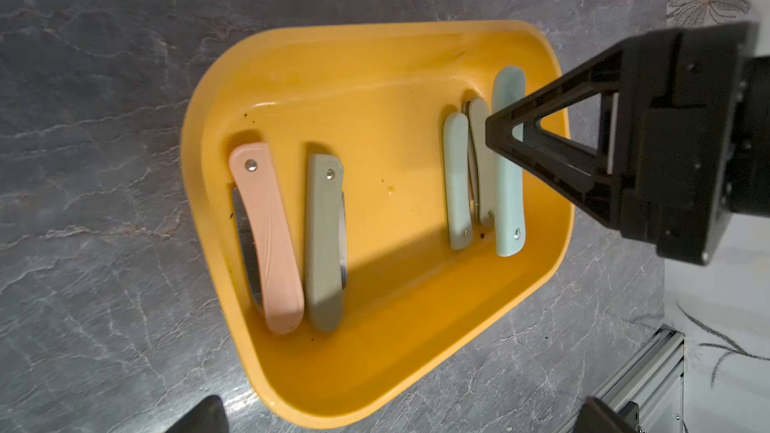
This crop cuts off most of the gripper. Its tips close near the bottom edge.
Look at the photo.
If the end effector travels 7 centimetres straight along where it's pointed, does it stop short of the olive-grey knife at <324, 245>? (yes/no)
Yes.
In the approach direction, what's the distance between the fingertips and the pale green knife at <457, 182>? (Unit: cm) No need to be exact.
19 centimetres.
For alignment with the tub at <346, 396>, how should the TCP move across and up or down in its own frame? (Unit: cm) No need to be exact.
2 centimetres left and 6 centimetres down.
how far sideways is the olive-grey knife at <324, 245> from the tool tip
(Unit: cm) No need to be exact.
4 centimetres left.
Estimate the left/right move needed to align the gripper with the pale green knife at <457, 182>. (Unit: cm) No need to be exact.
5 centimetres right.
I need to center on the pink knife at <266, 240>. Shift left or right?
Left.
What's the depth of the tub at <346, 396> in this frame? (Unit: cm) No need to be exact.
17 centimetres.
